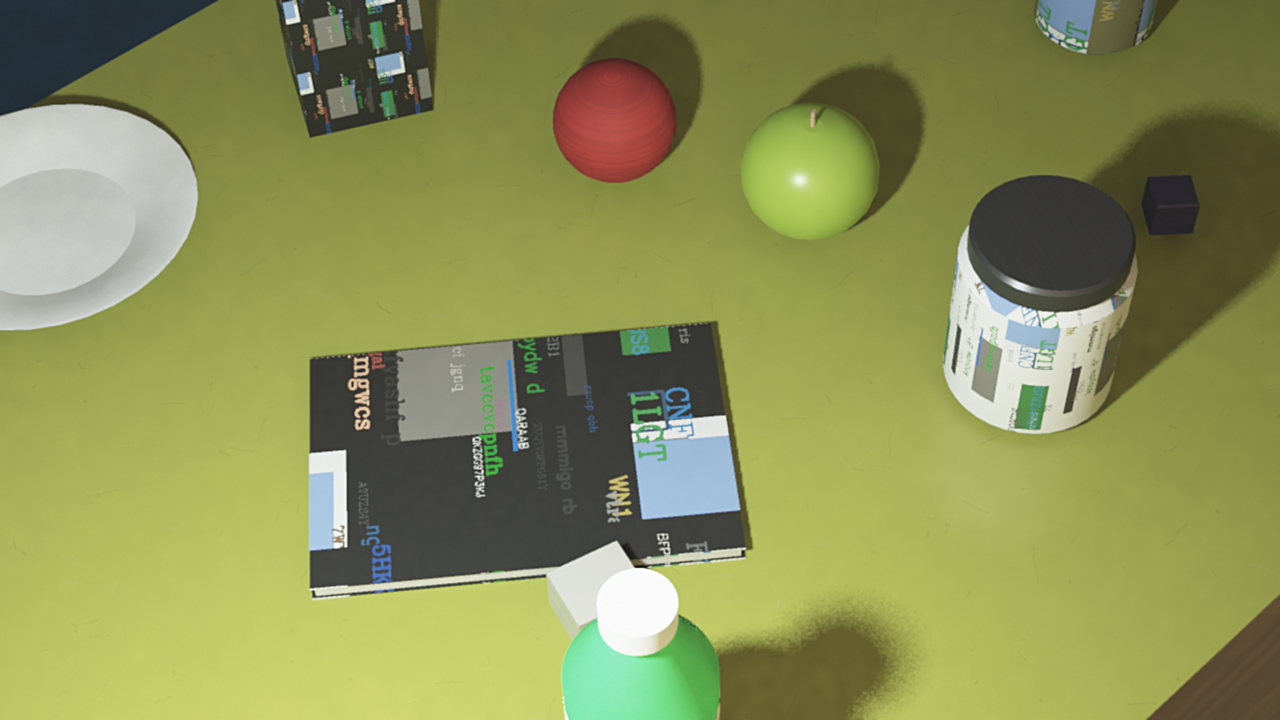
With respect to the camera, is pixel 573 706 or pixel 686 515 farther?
pixel 686 515

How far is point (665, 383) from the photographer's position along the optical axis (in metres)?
1.057

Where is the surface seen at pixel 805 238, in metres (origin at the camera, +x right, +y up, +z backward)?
(0.086, 0.063, -1.108)

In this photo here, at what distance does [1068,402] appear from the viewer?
1.020 meters

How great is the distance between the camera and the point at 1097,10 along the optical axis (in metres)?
1.180

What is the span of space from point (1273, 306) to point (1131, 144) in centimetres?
13.1

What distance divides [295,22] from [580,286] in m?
0.205

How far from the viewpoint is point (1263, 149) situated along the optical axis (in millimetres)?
1162

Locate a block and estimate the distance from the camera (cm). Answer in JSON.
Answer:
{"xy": [1170, 205], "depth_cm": 110.6}

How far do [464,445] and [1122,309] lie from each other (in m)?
0.320

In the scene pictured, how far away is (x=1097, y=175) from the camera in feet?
3.781

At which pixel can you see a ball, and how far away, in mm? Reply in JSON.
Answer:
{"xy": [614, 120], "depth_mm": 1107}

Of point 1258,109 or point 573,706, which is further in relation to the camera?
point 1258,109

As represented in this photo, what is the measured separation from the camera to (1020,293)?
967 millimetres

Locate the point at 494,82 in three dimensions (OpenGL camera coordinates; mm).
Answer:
(-83, 158, -1210)

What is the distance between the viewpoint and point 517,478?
3.352 feet

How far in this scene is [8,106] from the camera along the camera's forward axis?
2.355 meters

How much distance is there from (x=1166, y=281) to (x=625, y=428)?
0.976 ft

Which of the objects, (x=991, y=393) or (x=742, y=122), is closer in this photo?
(x=991, y=393)
